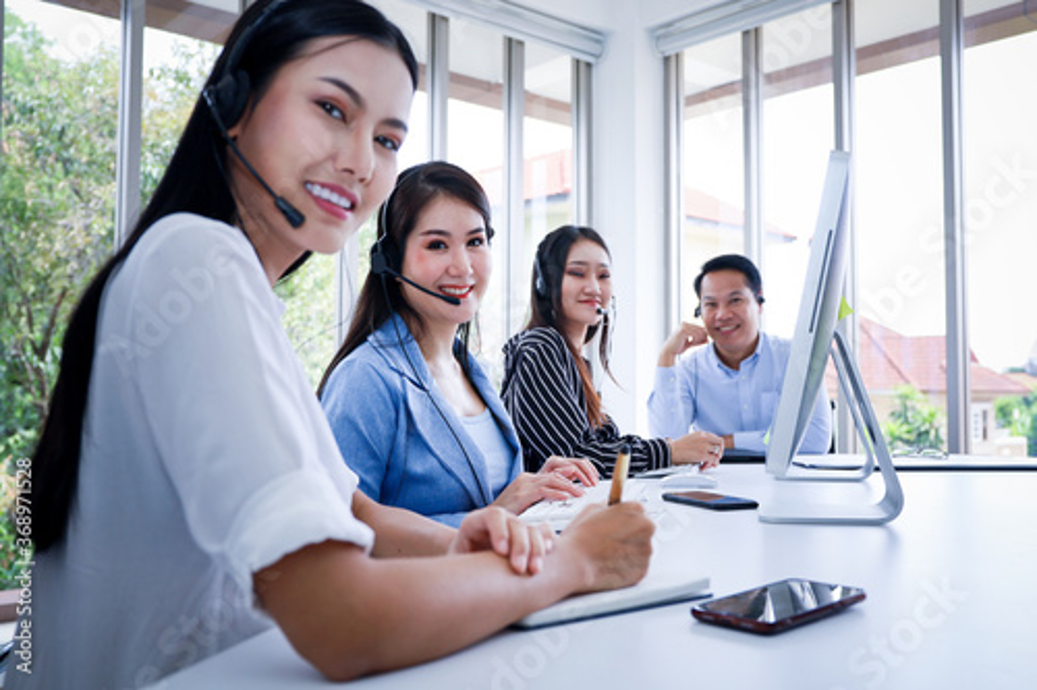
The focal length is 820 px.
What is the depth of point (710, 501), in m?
1.52
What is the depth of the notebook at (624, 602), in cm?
79.8
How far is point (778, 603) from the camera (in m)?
0.78
